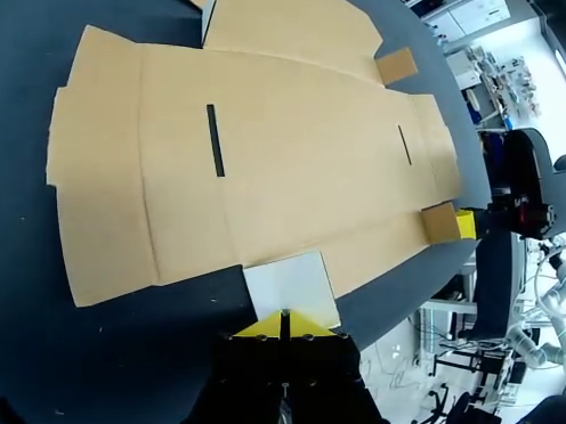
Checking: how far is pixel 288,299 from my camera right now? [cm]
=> Estimated at 10.2 cm.
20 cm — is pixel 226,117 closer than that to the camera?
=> Yep.
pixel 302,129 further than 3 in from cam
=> Yep.
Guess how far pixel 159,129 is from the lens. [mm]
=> The depth is 105 mm.
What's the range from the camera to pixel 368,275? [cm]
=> Its depth is about 15.8 cm.
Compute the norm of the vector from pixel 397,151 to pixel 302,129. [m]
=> Approximately 0.110 m.
